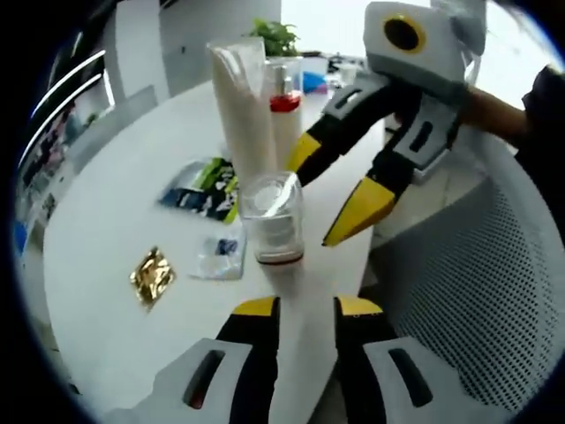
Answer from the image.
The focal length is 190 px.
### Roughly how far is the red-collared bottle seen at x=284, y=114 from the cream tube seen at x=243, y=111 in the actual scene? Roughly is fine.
5 centimetres

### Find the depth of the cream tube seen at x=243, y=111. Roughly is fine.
10 centimetres

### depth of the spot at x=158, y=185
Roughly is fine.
26 centimetres

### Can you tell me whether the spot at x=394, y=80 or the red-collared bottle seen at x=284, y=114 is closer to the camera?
The spot at x=394, y=80

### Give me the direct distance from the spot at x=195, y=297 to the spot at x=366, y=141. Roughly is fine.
38 centimetres

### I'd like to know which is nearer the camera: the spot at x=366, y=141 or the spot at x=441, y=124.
The spot at x=441, y=124

